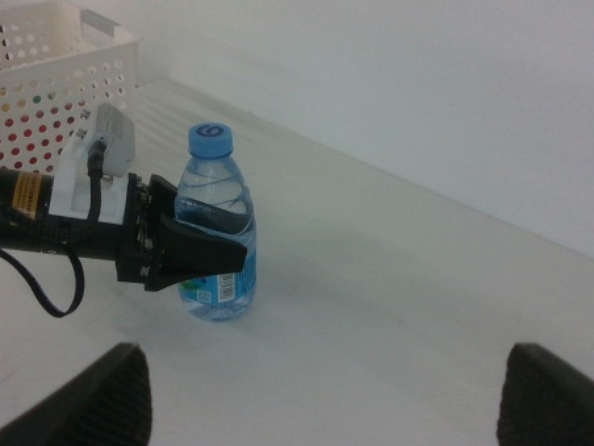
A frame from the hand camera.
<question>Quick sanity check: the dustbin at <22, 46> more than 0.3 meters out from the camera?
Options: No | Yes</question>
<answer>Yes</answer>
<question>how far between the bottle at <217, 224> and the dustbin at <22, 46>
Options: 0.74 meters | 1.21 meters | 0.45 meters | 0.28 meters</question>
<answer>0.45 meters</answer>
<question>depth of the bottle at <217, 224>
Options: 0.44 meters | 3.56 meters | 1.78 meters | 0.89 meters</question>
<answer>0.44 meters</answer>
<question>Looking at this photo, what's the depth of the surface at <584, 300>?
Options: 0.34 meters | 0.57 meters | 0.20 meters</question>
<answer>0.57 meters</answer>
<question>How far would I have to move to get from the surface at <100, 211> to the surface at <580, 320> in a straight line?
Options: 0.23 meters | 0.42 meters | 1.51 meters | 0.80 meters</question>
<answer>0.42 meters</answer>
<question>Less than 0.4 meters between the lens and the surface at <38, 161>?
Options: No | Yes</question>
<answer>No</answer>
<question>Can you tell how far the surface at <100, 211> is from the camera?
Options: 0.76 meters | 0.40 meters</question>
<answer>0.40 meters</answer>
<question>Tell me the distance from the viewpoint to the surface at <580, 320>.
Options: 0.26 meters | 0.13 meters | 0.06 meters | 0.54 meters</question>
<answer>0.54 meters</answer>
